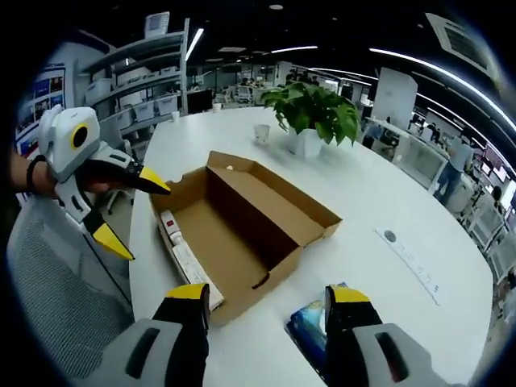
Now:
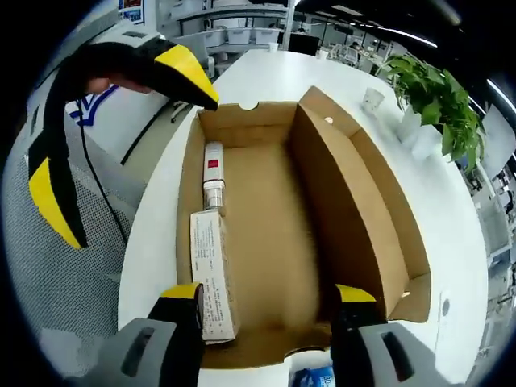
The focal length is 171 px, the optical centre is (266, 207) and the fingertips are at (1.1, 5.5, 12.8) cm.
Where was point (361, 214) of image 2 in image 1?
[268, 216]
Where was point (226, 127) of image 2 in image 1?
[169, 199]
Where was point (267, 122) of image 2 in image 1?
[192, 186]
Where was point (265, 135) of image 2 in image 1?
[193, 195]
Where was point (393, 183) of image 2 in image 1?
[286, 185]
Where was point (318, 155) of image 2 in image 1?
[228, 194]
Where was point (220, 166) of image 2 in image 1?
[175, 223]
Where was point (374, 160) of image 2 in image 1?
[268, 177]
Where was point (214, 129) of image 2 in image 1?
[162, 202]
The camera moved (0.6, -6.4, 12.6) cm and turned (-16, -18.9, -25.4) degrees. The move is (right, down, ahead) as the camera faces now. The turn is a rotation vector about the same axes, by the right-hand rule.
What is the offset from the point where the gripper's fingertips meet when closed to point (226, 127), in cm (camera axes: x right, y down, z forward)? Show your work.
Same point in image 1: (169, 199)
Lens distortion: too large to triangulate
Estimated depth ≈ 23.3 cm
Right of the camera ≈ -6.1 cm
Down from the camera ≈ -12.1 cm
From the fingertips = (right, down, depth) − fingertips = (-6.1, -12.1, 23.3) − (1.1, 5.5, 12.8) = (-7.2, -17.6, 10.5) cm
Between the fingers? no
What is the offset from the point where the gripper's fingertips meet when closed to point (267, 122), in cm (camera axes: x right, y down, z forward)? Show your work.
Same point in image 1: (192, 186)
Lens distortion: small
Corrected for the turn = (192, 186) rotated by (16, 18.9, 25.4) degrees = (274, 120)
Shift in x = 274 − 267 = 7 px, too small to triangulate
Estimated depth ≈ 24.4 cm
Right of the camera ≈ 0.1 cm
Down from the camera ≈ -13.3 cm
From the fingertips = (right, down, depth) − fingertips = (0.1, -13.3, 24.4) − (1.1, 5.5, 12.8) = (-1.0, -18.8, 11.6) cm
Between the fingers? no
